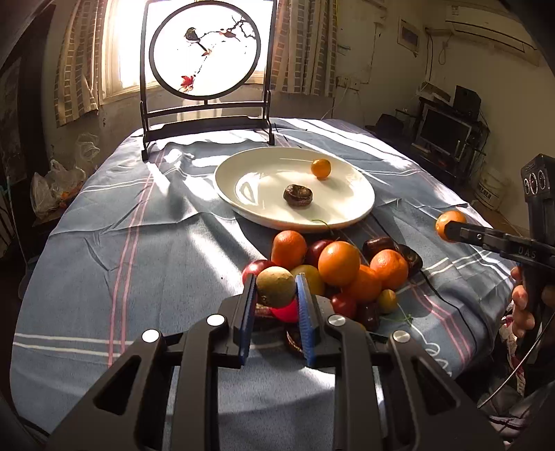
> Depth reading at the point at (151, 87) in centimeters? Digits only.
85.4
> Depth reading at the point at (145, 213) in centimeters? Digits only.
27.8
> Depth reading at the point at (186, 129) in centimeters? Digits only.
50.4
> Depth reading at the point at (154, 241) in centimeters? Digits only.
24.2
